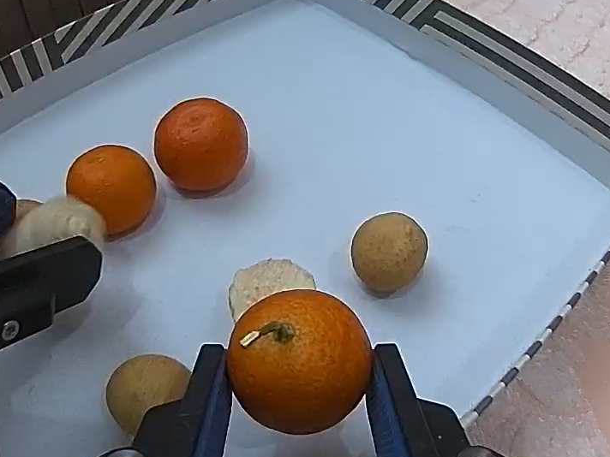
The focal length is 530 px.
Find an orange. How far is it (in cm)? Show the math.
Location: (296, 348)
Opposite edges: (226, 361), (370, 361)
Apparent span = 370 - 226 = 144 px
Actual span ≈ 3.0 cm
Depth = focal length * actual span / apparent span = 530 * 3.0 / 144 = 11.0 cm
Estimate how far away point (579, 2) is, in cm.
30.5
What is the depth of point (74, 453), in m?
0.14
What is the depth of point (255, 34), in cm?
26.2
